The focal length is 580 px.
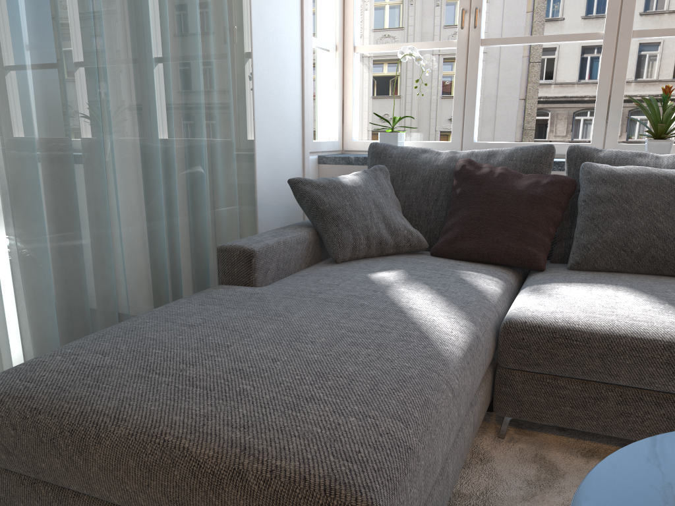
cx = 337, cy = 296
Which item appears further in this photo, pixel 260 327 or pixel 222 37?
pixel 222 37

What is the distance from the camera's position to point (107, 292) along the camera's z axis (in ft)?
6.05

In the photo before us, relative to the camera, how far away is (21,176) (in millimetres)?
1522

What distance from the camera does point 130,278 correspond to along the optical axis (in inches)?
76.0

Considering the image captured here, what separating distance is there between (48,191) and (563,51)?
59130mm

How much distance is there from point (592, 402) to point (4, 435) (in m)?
1.46

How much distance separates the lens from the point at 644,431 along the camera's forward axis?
1.60 metres

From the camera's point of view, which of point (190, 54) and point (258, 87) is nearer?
point (190, 54)

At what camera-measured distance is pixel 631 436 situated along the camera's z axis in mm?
1625

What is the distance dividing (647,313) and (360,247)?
3.39ft

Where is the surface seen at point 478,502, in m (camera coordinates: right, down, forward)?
(0.36, 0.53, 1.50)

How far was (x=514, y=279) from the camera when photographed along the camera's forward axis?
220 cm

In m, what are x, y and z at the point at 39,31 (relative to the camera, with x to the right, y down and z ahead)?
(-0.78, -0.69, 1.52)

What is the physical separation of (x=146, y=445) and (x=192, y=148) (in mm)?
1395

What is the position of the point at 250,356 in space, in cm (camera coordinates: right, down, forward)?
(-20, 13, 131)

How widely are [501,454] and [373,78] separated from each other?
63.1 meters

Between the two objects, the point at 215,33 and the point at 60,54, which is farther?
the point at 215,33

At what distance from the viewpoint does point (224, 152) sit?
2.33m

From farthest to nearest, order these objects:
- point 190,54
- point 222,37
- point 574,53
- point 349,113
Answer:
1. point 574,53
2. point 349,113
3. point 222,37
4. point 190,54

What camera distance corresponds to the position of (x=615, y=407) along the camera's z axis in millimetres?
1617

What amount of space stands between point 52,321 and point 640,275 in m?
1.95

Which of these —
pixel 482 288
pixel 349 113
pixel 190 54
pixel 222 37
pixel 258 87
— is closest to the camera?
pixel 482 288

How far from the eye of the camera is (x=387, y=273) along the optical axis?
6.83 ft
